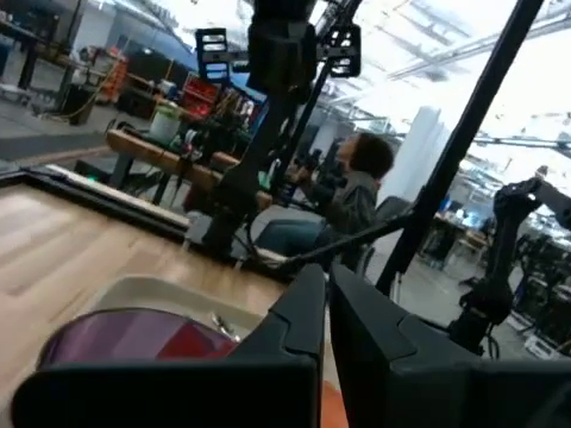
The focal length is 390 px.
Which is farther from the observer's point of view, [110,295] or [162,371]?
[110,295]

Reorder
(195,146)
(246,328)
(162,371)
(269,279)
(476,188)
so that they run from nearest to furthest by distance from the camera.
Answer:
(162,371)
(246,328)
(269,279)
(195,146)
(476,188)

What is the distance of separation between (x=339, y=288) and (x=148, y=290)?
0.473m

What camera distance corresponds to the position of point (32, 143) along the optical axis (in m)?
3.884

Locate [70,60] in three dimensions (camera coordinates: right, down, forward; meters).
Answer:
(-2.868, -2.060, 5.231)

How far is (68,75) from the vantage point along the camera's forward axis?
5.267m

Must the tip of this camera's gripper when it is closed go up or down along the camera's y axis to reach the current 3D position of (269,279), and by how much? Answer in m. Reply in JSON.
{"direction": "down", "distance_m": 0.114}

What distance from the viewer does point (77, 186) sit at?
0.779 m

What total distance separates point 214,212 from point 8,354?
47.8 centimetres

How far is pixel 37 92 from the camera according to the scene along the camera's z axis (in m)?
5.306

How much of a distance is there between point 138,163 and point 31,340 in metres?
1.613

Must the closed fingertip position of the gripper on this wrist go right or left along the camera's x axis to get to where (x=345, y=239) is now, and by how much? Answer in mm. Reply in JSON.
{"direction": "right", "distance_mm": 110}

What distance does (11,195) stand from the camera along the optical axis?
0.646 m

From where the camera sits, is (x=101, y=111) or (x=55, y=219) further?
(x=101, y=111)

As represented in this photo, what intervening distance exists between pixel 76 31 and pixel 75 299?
591.3cm

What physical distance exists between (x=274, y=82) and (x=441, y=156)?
47.2 cm

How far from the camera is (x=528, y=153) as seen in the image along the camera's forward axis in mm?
4932

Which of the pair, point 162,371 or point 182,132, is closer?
point 162,371

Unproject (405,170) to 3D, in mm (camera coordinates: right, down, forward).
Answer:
(1579, -572, 5034)

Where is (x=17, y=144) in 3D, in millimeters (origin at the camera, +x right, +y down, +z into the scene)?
(-2507, -650, 3670)

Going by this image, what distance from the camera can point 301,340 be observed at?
64 mm

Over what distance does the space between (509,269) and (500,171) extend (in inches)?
193.37

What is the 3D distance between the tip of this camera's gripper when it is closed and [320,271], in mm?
11

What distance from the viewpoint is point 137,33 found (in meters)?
5.182

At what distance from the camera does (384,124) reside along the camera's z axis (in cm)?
523.4

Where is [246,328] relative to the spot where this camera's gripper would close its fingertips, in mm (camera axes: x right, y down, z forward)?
(-68, 141, 433)

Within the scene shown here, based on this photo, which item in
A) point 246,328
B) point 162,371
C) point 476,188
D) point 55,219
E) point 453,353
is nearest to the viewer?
point 162,371
